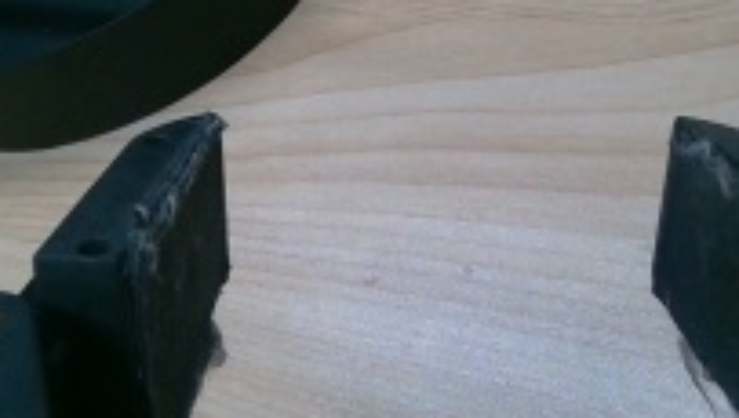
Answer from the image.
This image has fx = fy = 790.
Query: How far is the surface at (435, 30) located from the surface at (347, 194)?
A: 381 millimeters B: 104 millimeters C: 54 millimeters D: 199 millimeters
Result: C
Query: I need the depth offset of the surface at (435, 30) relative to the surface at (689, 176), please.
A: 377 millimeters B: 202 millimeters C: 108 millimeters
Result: C
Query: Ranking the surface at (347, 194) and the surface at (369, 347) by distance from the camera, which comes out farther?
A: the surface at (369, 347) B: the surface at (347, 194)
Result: B
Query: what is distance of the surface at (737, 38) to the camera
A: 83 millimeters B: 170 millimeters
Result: B
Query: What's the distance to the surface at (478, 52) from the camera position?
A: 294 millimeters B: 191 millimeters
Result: B
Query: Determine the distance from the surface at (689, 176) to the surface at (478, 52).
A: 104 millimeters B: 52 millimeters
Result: A
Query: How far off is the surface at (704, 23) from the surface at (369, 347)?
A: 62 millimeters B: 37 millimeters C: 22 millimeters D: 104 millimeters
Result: D
